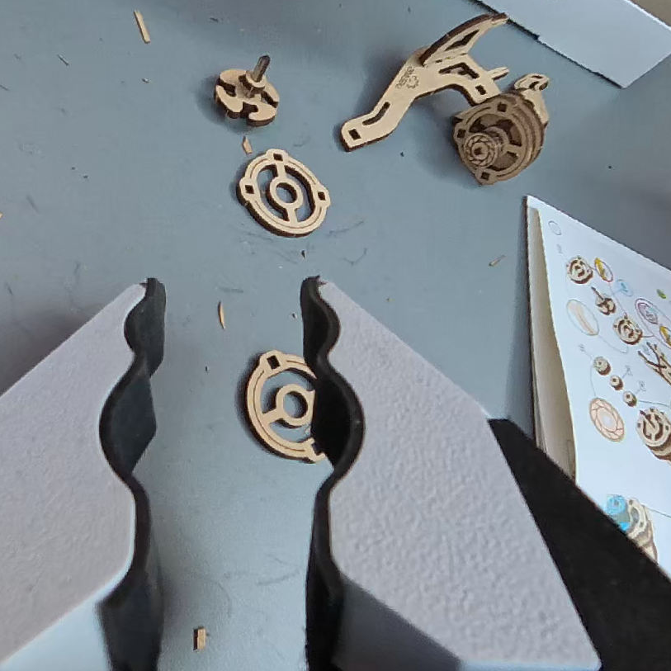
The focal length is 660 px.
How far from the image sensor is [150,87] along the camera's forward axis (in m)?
0.199

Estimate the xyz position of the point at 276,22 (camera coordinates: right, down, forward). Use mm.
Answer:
(-24, -113, 241)

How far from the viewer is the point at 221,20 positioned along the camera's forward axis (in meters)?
0.227

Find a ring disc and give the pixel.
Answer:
(279,405)

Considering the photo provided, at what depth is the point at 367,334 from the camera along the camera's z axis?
0.376ft

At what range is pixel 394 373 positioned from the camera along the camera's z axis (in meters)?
0.105

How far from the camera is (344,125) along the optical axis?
23.4 centimetres

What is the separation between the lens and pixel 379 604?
7.0 centimetres

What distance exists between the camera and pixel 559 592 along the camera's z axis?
7.4 cm

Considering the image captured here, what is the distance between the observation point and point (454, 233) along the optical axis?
0.815 ft
